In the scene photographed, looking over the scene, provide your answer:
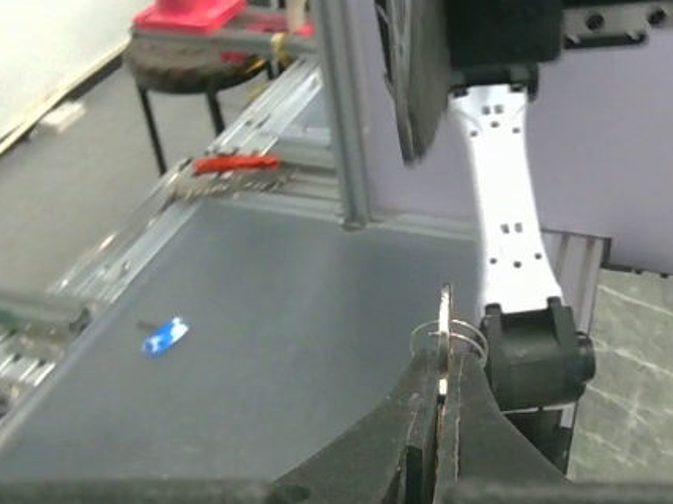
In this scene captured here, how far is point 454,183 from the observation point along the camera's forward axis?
792mm

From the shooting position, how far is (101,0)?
3225mm

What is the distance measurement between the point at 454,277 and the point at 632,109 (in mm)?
258

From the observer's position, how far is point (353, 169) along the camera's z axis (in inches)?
31.66

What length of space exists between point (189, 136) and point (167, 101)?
32.2 cm

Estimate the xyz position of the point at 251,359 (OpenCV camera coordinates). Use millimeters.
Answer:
(-80, 106, 695)

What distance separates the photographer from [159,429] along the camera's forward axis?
64.4 centimetres

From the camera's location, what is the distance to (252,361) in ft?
2.271

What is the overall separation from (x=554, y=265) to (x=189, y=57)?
90.0 centimetres

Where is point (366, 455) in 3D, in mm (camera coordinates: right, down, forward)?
(4, 26, 88)

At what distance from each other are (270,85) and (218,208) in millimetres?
349

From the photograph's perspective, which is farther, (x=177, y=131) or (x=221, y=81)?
(x=177, y=131)

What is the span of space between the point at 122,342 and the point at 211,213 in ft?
0.737

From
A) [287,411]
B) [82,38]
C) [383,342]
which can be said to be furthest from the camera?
[82,38]

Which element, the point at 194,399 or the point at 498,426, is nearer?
the point at 498,426

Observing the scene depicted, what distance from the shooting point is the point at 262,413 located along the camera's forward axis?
63.9 cm

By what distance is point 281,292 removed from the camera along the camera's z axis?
0.767 meters

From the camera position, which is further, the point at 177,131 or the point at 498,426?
the point at 177,131

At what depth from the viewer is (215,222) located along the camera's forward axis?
0.889 metres

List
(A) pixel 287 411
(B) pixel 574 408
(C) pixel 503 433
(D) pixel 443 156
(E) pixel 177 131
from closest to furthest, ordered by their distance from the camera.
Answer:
(C) pixel 503 433 → (B) pixel 574 408 → (A) pixel 287 411 → (D) pixel 443 156 → (E) pixel 177 131

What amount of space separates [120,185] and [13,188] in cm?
36.5

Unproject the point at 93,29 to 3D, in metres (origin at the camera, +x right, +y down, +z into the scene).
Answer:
(-1.008, -0.948, 3.209)

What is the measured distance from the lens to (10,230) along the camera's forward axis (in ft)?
7.763
